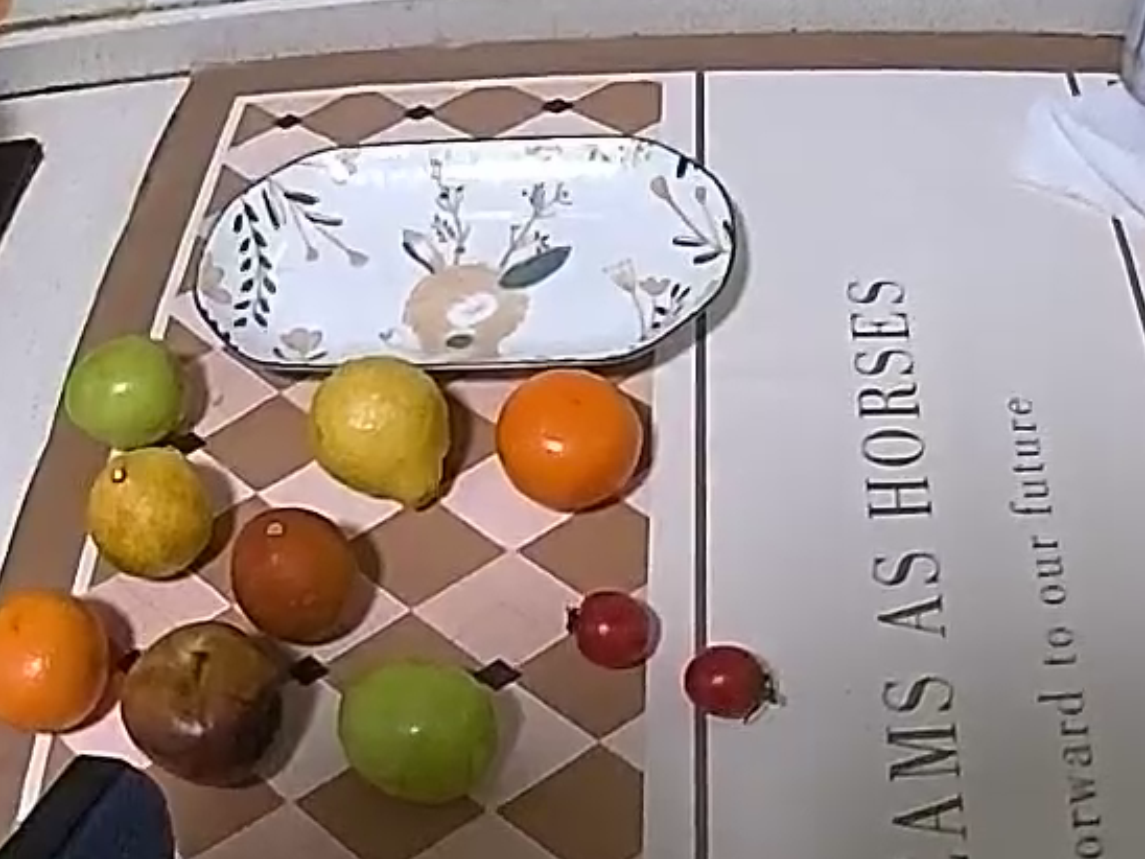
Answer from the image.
Judged by actual dimensions rather than image size, the smaller of the plate seen at (454, 256) and the yellow lemon seen at (383, 416) is the yellow lemon.
The horizontal direction the orange seen at (569, 435) must move in the image to reach the yellow lemon seen at (383, 416) is left.
The answer for where the plate seen at (454, 256) is vertically in the image relative to the orange seen at (569, 435) is up.
In image terms, the vertical direction the green fruit seen at (418, 728) must move to reach the yellow lemon seen at (383, 416) is up.
